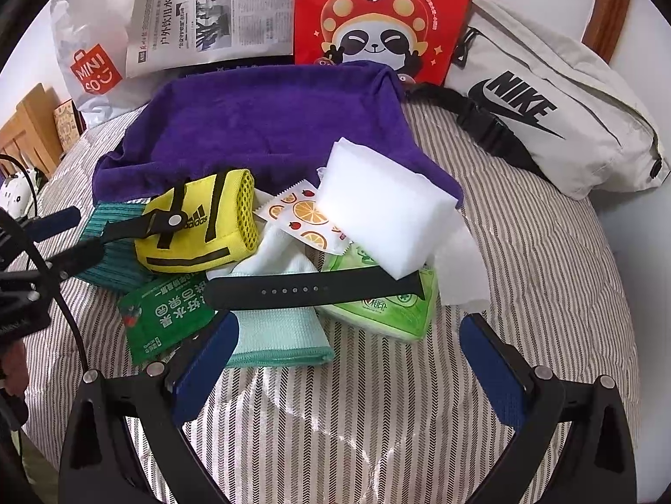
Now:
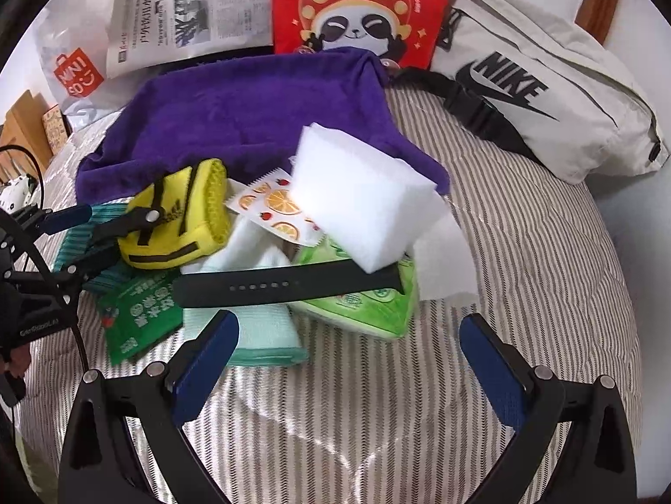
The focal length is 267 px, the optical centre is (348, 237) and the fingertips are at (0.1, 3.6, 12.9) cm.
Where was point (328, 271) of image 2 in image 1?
[356, 277]
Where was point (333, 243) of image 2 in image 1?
[360, 251]
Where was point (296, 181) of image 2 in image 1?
[323, 193]
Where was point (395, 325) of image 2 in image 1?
[416, 327]
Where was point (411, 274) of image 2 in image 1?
[430, 281]
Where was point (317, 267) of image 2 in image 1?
[346, 273]
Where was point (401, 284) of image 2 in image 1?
[422, 290]
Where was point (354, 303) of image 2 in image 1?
[380, 307]
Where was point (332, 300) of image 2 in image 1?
[359, 304]
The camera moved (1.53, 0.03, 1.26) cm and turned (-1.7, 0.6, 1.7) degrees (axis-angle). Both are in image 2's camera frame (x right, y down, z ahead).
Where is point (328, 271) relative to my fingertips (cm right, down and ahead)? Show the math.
In image 1: (356, 277)
Lens distortion: small
With the camera's turn undone = (356, 277) rotated by (1.7, -0.6, -1.7) degrees = (354, 269)
Disparity in x = 354 − 328 = 26 px
Pixels from centre = 354 − 348 = 6 px
Depth = (focal length × move right − pixels from centre × move ahead) ÷ disparity = (267 × 1.53 − 6 × 1.26) ÷ 26 = (408.51 − 7.56) ÷ 26 = 400.95 ÷ 26 = 15.4 cm
Right of the camera = (x − centre x) × depth ÷ focal length = (328 − 348) × 15.4 ÷ 267 = -1.2 cm
Down from the camera = (y − centre y) × depth ÷ focal length = (271 − 237) × 15.4 ÷ 267 = 2.0 cm
Offset = (right, down, depth) − fingertips = (-1.2, 2.0, 15.4) − (0.1, 3.6, 12.9) = (-1.3, -1.6, 2.5) cm
Between the fingers? no
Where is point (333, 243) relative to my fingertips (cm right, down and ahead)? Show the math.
In image 1: (360, 251)
Lens distortion: small
With the camera's turn undone = (360, 251) rotated by (1.7, -0.6, -1.7) degrees = (357, 243)
Disparity in x = 357 − 333 = 24 px
Pixels from centre = 357 − 348 = 9 px
Depth = (focal length × move right − pixels from centre × move ahead) ÷ disparity = (267 × 1.53 − 9 × 1.26) ÷ 24 = (408.51 − 11.34) ÷ 24 = 397.17 ÷ 24 = 16.5 cm
Right of the camera = (x − centre x) × depth ÷ focal length = (333 − 348) × 16.5 ÷ 267 = -0.9 cm
Down from the camera = (y − centre y) × depth ÷ focal length = (243 − 237) × 16.5 ÷ 267 = 0.4 cm
Offset = (right, down, depth) − fingertips = (-0.9, 0.4, 16.5) − (0.1, 3.6, 12.9) = (-1.0, -3.2, 3.6) cm
Between the fingers? no
